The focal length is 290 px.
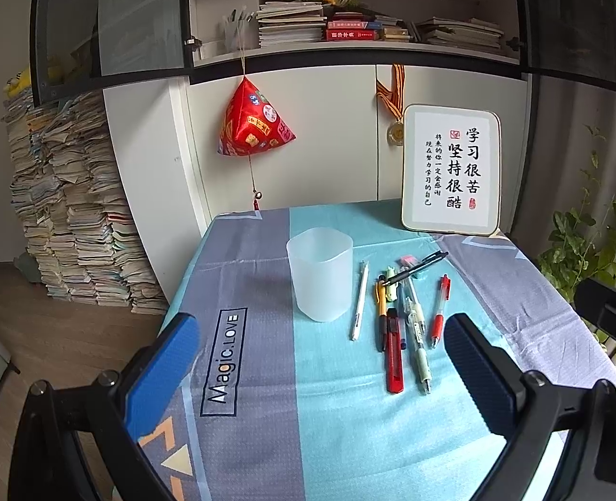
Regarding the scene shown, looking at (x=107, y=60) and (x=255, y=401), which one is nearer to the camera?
(x=255, y=401)

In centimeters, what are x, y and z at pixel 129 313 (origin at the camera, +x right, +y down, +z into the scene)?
(-80.0, 29.0, 112.0)

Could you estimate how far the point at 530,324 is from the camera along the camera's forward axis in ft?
0.96

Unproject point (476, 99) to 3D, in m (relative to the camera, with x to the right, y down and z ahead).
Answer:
(0.490, -0.437, 0.673)

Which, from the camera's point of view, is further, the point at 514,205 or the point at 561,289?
the point at 514,205

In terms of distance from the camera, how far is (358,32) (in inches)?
23.93

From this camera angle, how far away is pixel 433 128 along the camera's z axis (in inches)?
18.61

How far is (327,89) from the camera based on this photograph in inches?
26.82

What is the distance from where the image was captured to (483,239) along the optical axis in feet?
1.53

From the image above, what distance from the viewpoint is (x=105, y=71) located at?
1.851 ft

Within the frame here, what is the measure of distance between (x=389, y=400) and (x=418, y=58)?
80.5 cm

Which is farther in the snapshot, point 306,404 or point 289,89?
point 289,89

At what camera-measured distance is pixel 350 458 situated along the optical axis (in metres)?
0.21

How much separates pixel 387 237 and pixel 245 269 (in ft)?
0.82

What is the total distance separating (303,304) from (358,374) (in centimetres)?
11.3

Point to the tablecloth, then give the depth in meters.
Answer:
[247, 445], 0.228 meters

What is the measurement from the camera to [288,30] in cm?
63.7

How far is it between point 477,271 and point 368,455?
320 mm
